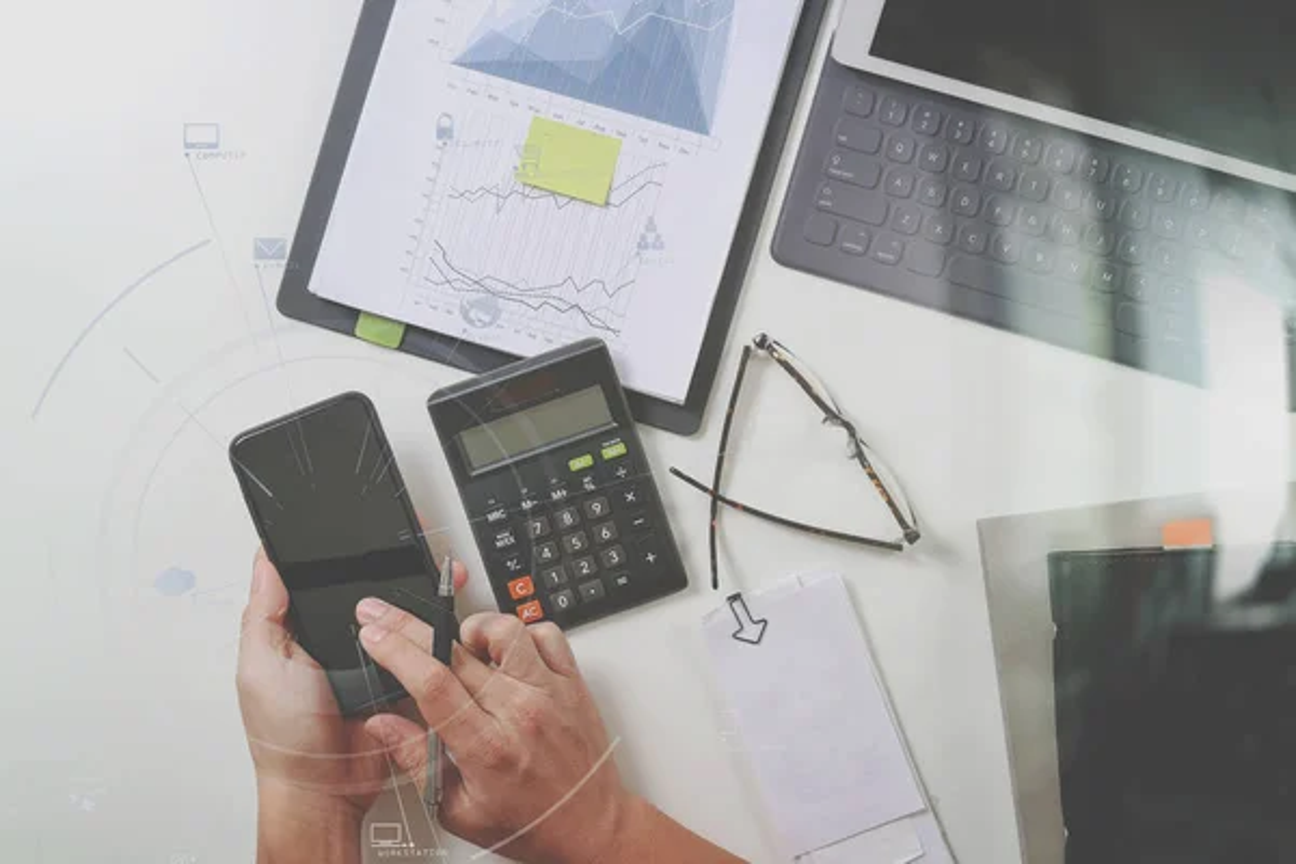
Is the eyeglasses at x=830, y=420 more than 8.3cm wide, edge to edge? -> Yes
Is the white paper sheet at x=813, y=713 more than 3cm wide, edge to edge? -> Yes
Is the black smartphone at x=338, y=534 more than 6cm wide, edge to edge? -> Yes
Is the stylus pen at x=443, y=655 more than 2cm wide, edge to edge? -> No
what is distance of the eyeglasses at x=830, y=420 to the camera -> Approx. 84.7cm
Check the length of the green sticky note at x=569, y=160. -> Approx. 4.6cm
